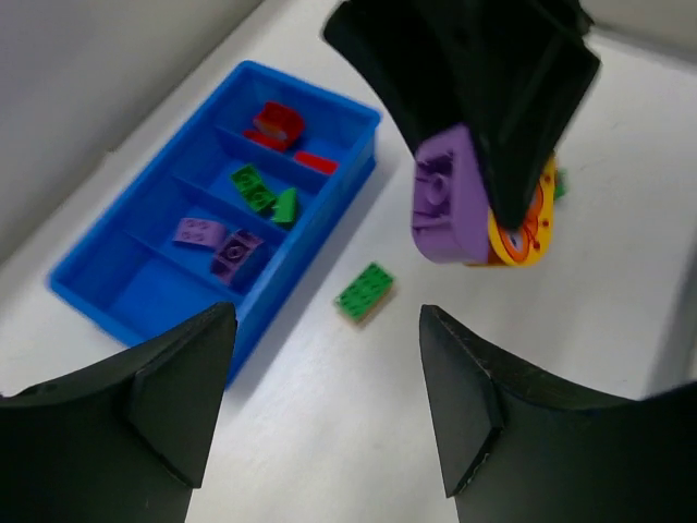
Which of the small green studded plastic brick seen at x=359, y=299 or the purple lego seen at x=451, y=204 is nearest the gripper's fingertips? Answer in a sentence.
The jaws are nearer to one of the small green studded plastic brick seen at x=359, y=299 and the purple lego seen at x=451, y=204, namely the purple lego.
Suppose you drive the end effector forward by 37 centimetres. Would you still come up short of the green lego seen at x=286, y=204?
Nope
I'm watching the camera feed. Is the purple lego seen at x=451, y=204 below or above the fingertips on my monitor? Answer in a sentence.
The purple lego seen at x=451, y=204 appears above the fingertips in the photo.
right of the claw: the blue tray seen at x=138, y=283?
Nope
